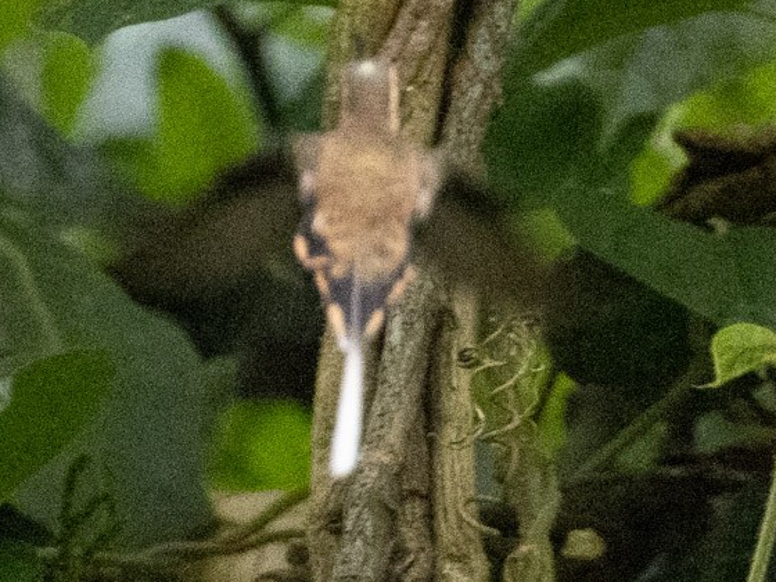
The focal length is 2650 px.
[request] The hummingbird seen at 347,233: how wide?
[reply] I'd put it at 0.094 metres.
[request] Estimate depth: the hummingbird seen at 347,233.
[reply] 0.605 metres, roughly.
